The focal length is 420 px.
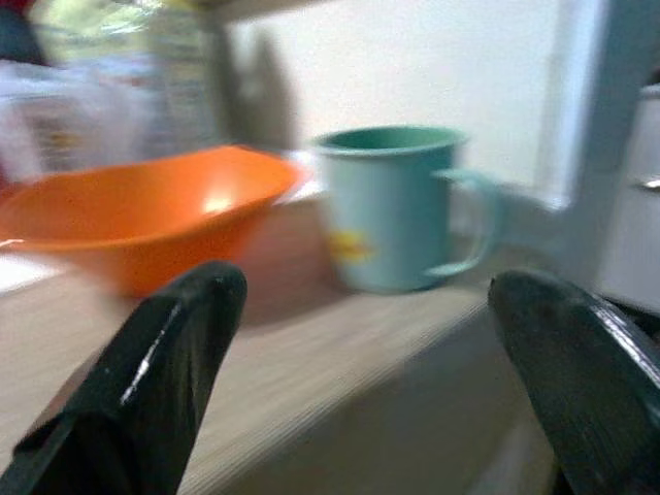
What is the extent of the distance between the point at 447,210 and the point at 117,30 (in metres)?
0.36

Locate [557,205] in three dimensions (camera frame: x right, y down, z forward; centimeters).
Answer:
(14.0, -2.7, 25.9)

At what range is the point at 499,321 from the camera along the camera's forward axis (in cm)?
9.6

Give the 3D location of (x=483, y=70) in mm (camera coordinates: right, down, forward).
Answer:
(100, -118, 276)

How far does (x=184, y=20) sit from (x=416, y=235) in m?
0.32

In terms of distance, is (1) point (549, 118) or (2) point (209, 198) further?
(2) point (209, 198)

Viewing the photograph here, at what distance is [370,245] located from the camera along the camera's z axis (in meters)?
0.23

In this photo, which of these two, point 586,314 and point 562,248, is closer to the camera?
point 586,314

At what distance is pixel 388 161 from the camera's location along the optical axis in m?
0.20

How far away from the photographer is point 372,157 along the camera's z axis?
0.21m

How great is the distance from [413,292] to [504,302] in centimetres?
13.6

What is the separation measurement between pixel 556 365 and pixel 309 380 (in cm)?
11.3

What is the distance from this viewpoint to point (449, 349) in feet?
0.64

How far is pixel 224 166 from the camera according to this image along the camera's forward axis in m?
0.34

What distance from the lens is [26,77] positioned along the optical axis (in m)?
0.33

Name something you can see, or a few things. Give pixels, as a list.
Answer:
- bowl (144, 211)

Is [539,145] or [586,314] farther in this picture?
[539,145]

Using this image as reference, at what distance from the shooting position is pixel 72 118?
1.055 feet
